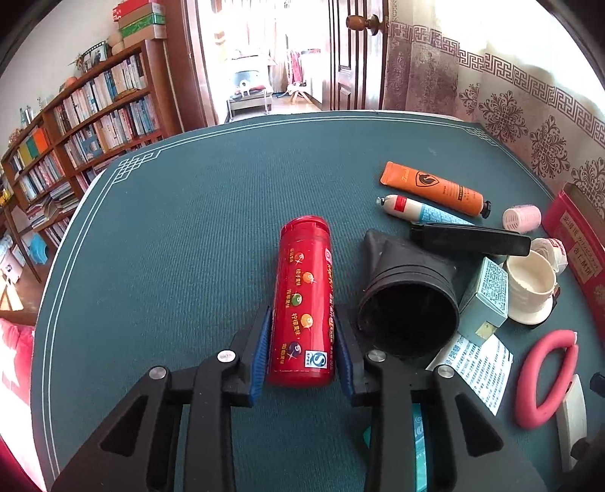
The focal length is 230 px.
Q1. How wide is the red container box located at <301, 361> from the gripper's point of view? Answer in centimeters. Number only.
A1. 2.9

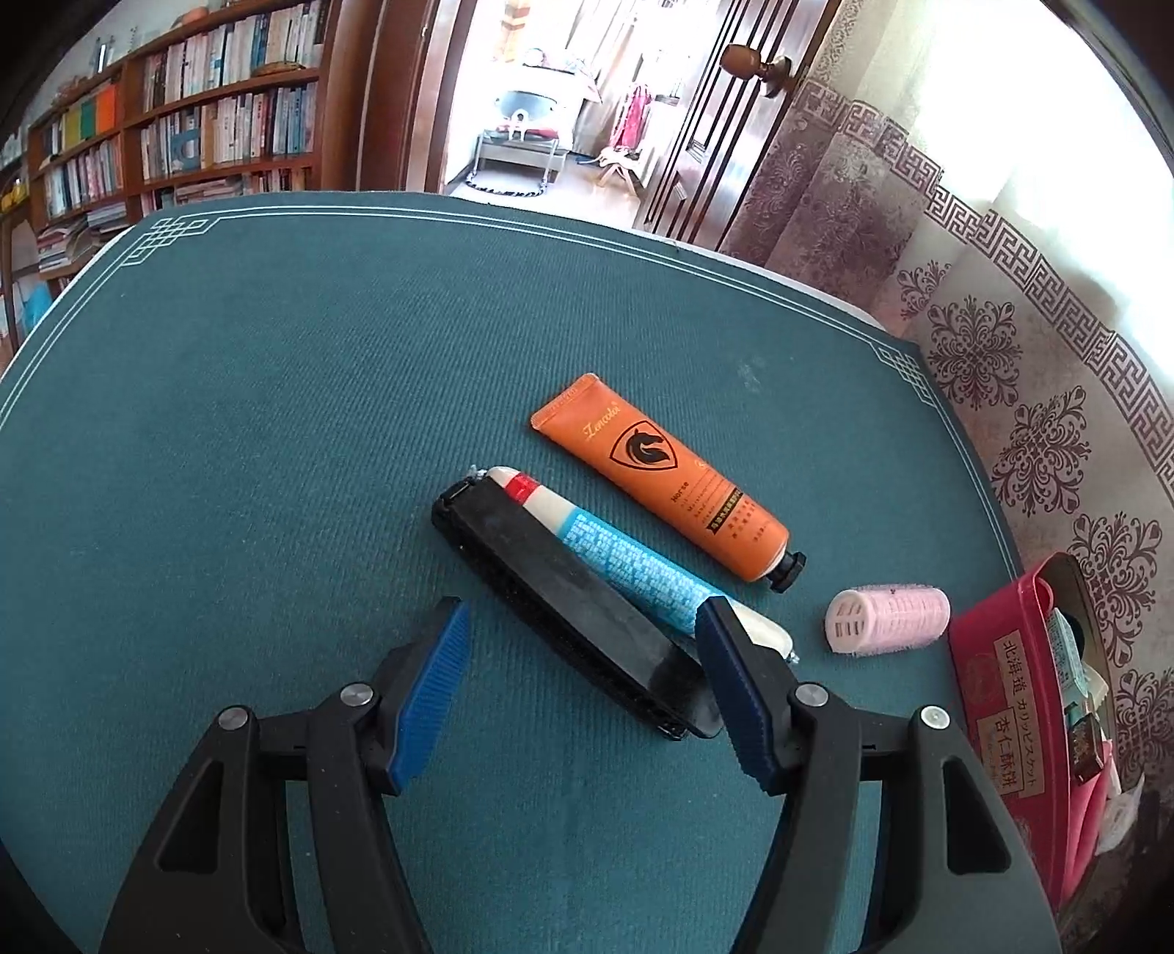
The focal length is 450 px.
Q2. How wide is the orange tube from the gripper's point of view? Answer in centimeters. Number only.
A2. 2.6

